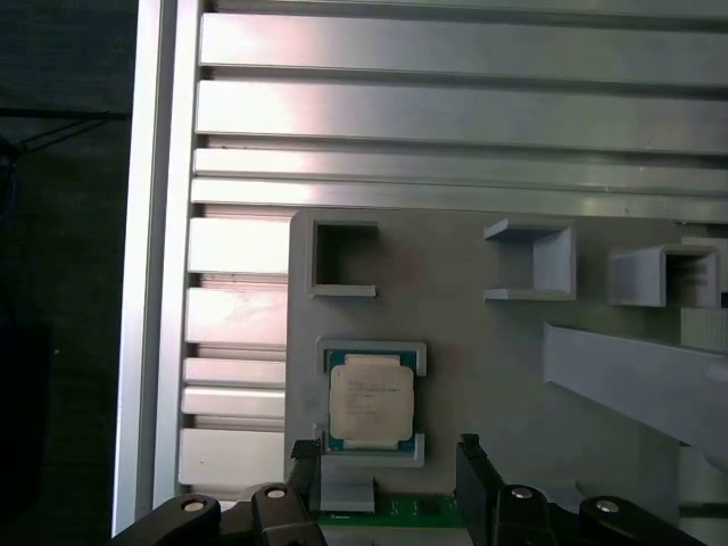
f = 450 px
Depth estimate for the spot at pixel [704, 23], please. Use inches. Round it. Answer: I'd estimate 10in.
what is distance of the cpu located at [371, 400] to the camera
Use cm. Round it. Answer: 23cm from the camera.
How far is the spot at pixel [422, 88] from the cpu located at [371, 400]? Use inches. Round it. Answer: That's roughly 7in.
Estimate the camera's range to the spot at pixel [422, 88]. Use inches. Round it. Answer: Looks like 10in.
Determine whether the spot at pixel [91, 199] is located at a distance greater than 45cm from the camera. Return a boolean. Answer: True
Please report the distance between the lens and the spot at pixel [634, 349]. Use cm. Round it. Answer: It's 17cm away.
